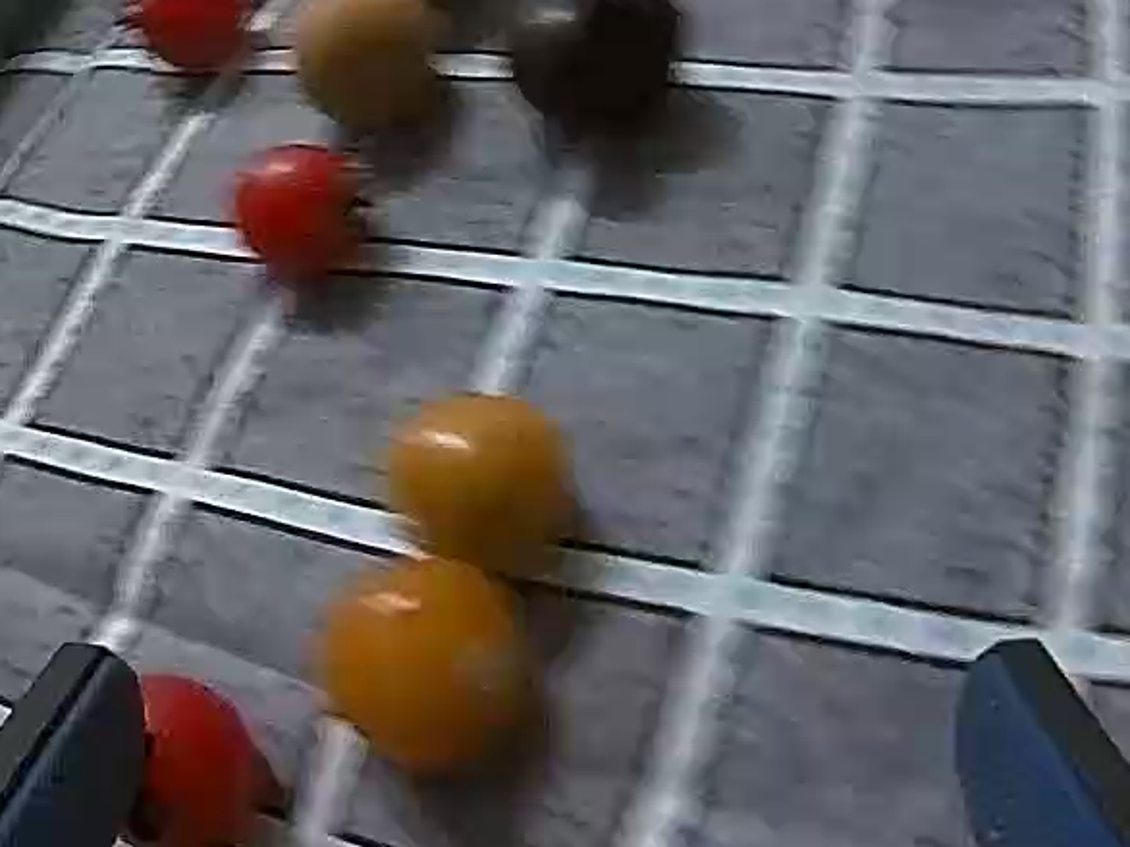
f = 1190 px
A tool is carried from the yellow fruit at <427, 664> straight over to the red tomato at <201, 766>. Does it head right or left in the picture?
a: left b: right
a
After an up-down flip of the picture, where would the red tomato at <201, 766> sit relative to the yellow fruit at <427, 664>: left or right?
a: right b: left
b
